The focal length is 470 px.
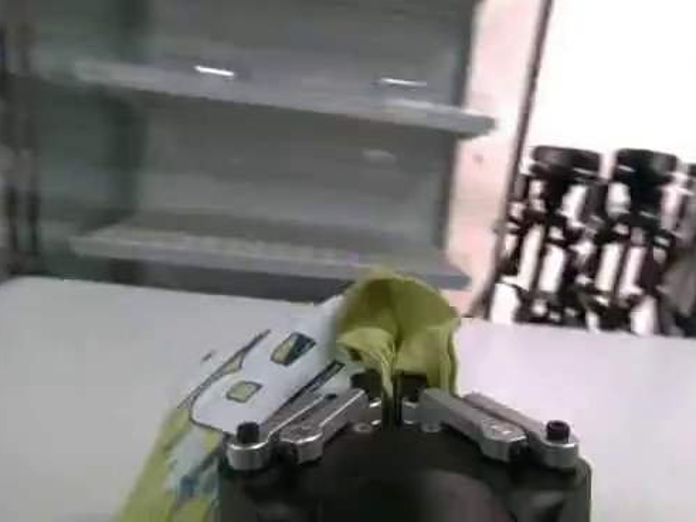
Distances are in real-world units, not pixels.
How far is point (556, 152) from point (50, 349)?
1.154 m

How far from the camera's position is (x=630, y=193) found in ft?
4.206

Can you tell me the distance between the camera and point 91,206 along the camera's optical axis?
1143 millimetres

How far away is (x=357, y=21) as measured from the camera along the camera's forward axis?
51.86 inches

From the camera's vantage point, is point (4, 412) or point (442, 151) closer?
point (4, 412)

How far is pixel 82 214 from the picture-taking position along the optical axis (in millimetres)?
1097

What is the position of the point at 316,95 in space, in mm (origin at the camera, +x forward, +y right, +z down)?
(978, -64, -343)

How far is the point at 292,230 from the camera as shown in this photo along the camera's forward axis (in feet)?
4.404

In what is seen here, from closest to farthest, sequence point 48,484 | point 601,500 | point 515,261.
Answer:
point 48,484, point 601,500, point 515,261

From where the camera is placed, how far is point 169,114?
131.9 cm

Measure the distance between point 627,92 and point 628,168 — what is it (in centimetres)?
56.4

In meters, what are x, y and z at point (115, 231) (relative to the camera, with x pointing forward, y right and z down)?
(1.133, -0.556, -0.069)

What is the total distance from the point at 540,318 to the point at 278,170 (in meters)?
0.836

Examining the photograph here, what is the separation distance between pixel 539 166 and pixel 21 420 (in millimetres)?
1241

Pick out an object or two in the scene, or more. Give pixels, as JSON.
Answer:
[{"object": "shirt", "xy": [401, 331]}]

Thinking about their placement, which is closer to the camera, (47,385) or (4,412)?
(4,412)

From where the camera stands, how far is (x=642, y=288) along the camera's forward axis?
1.422 m

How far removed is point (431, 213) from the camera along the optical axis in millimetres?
1430
